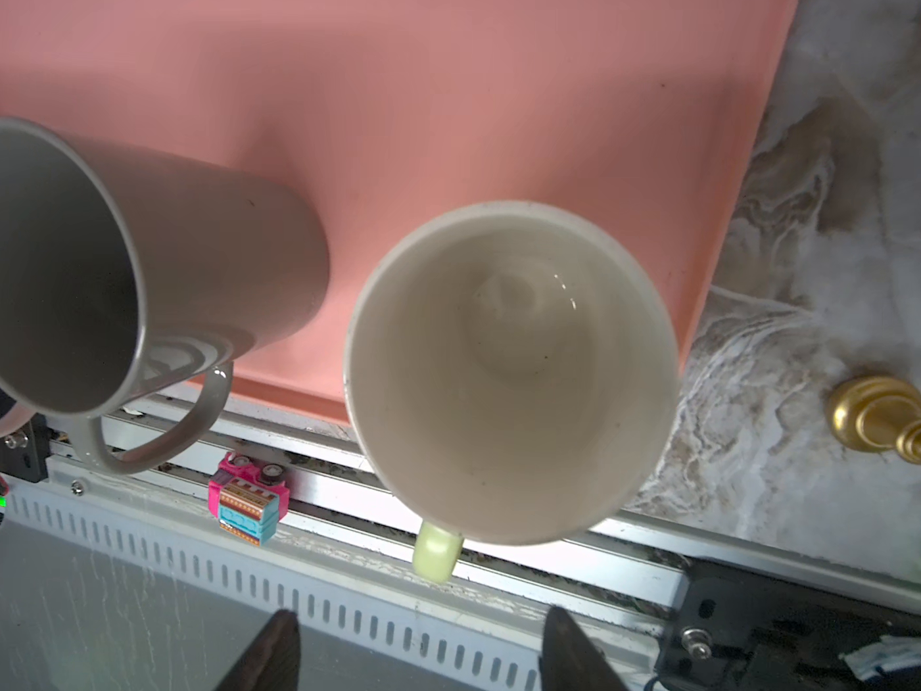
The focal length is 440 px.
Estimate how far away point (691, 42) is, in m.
0.162
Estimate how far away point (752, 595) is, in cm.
20.4
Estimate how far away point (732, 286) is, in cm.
18.1
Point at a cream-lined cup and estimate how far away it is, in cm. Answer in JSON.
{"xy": [537, 340], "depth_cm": 19.2}
